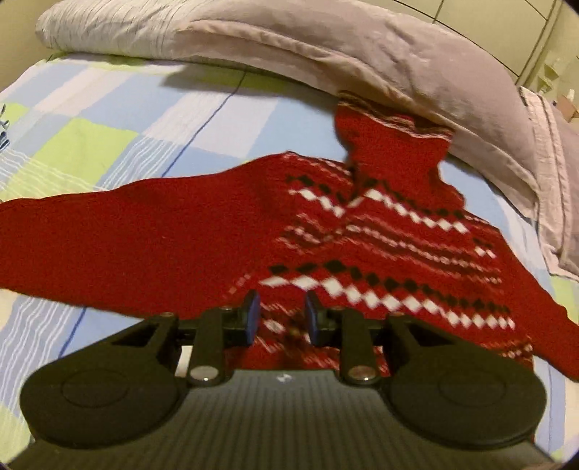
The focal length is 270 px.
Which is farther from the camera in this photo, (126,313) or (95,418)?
(126,313)

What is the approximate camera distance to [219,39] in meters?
0.320

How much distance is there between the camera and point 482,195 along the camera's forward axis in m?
0.353

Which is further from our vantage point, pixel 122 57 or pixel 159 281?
pixel 122 57

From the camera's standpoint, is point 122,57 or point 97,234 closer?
point 97,234

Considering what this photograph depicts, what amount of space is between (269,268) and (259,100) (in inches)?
9.85

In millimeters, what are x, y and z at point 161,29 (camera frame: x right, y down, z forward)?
(-213, -364, 340)

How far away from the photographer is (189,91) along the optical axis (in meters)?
0.324

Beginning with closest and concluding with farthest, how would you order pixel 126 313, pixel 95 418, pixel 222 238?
1. pixel 95 418
2. pixel 126 313
3. pixel 222 238

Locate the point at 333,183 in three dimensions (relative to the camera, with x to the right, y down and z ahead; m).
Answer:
(0.046, -0.052, 0.259)

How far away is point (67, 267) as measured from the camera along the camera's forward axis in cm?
15.8

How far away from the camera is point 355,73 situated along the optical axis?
13.34 inches

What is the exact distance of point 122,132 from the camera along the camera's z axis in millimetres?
256

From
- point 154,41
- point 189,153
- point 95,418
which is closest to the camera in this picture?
point 95,418

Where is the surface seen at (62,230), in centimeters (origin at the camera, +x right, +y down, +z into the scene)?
(-18.1, -0.7, 17.2)

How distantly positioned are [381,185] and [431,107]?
8.24 inches

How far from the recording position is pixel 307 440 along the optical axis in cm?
4.3

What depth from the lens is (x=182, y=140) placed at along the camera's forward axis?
26.7 cm

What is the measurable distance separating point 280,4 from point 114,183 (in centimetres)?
33.1

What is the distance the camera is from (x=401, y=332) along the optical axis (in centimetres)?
8.2

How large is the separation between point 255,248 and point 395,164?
20.0 cm

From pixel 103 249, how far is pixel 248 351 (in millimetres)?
130
